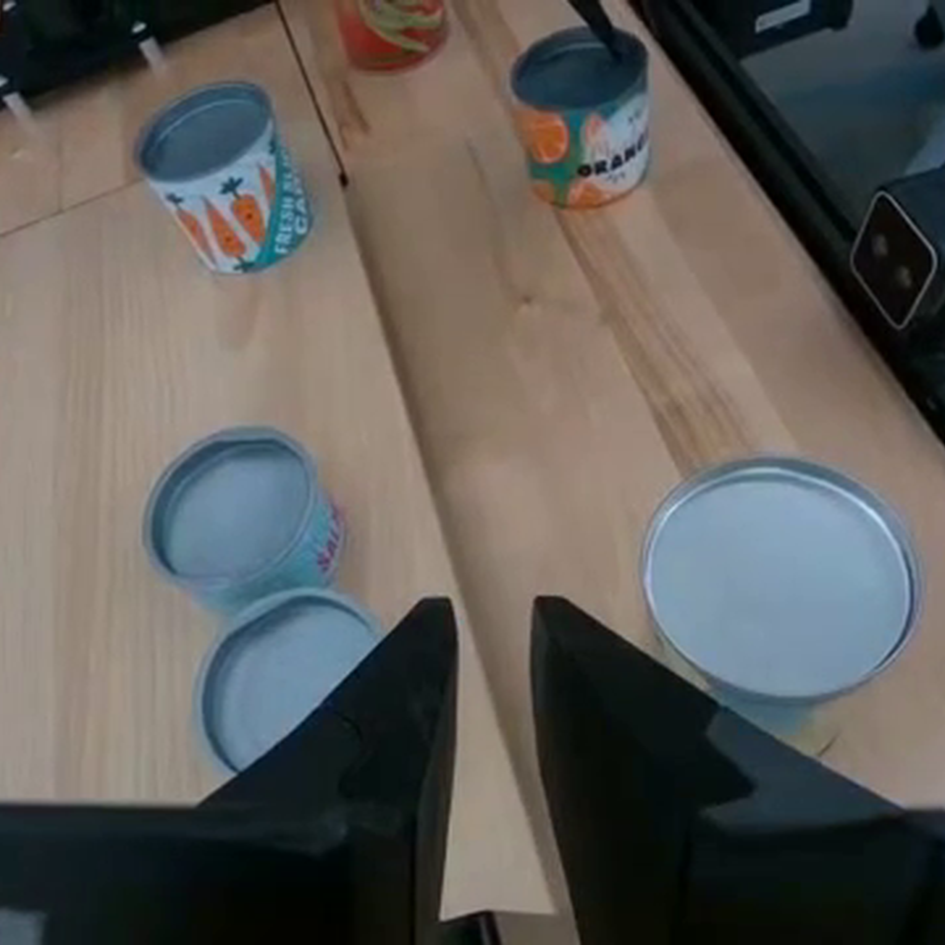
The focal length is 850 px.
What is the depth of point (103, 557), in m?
0.34
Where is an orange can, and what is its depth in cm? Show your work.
Location: (581, 111)
Edges: (519, 119), (648, 114)
Span in the image = √((648 − 519)² + (119 − 114)²) = 129 px
Actual span ≈ 6.1 cm
Distance = focal length × actual span / span in the image = 850 × 6.1 / 129 = 40.2 cm
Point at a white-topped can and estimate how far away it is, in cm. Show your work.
Location: (778, 578)
Edges: (677, 487), (881, 669)
Span in the image = √((881 − 677)² + (669 − 487)²) = 273 px
Actual span ≈ 6.7 cm
Distance = focal length × actual span / span in the image = 850 × 6.7 / 273 = 20.9 cm
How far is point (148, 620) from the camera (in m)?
0.32
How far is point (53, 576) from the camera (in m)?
0.34
